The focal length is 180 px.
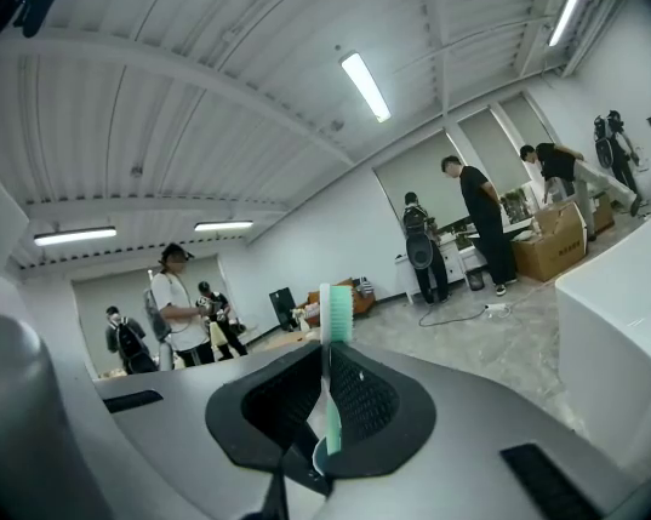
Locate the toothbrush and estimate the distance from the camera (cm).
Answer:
(333, 332), 10.3 cm

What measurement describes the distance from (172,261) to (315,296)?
2954mm

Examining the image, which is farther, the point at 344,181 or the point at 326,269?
the point at 326,269

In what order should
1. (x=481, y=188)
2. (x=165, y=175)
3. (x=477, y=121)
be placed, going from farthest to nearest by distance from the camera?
(x=477, y=121), (x=165, y=175), (x=481, y=188)

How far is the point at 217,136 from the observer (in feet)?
5.346

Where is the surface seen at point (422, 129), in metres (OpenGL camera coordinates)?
(1.758, 2.364, -2.628)

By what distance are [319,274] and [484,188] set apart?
11.090 ft

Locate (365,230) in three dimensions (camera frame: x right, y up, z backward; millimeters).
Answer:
(781, 566, -3482)

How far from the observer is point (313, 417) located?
1223mm

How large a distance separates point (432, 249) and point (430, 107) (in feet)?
8.168

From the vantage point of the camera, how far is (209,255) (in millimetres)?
4234

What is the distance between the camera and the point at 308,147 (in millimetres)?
2518

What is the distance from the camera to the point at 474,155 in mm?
2272

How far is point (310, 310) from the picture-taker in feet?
11.712

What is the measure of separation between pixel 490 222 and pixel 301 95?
242.9cm

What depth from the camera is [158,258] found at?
3206mm

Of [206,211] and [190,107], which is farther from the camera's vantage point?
[206,211]

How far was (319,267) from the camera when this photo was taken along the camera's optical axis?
161.18 inches
